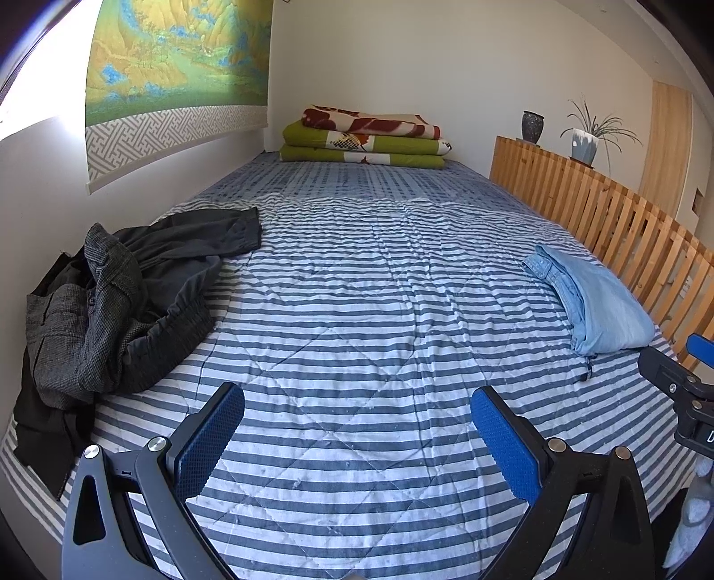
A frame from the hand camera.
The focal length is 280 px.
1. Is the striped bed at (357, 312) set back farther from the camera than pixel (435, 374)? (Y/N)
Y
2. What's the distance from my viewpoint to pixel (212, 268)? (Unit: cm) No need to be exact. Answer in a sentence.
Pixel (212, 268) sits 37 centimetres from the camera.
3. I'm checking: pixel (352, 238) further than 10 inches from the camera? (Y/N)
Y
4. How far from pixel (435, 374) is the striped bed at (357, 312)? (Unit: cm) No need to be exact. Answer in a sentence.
Measured point to point, the striped bed at (357, 312) and pixel (435, 374) are 13 centimetres apart.
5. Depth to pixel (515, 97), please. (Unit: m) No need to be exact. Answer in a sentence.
The depth of pixel (515, 97) is 1.28 metres.
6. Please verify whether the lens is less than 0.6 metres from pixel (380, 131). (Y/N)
N
